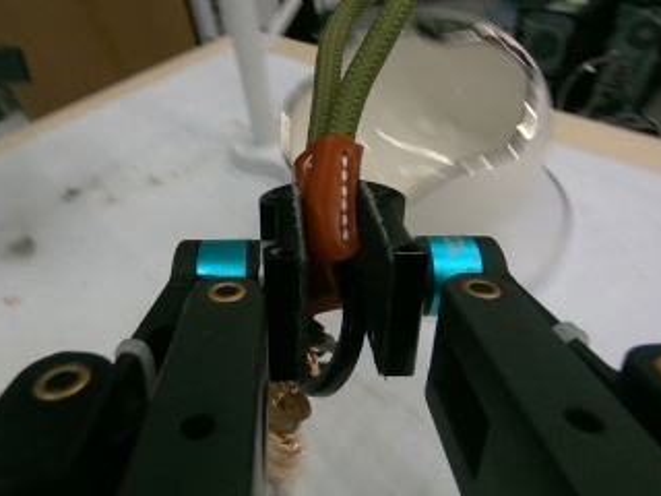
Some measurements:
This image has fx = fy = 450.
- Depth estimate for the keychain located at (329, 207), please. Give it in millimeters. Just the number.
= 102
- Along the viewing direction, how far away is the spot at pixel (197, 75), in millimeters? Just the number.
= 511
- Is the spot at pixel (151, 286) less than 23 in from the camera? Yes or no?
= Yes.
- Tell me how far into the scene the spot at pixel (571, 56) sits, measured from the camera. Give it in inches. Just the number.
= 53.1
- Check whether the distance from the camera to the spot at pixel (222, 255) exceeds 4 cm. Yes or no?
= Yes.
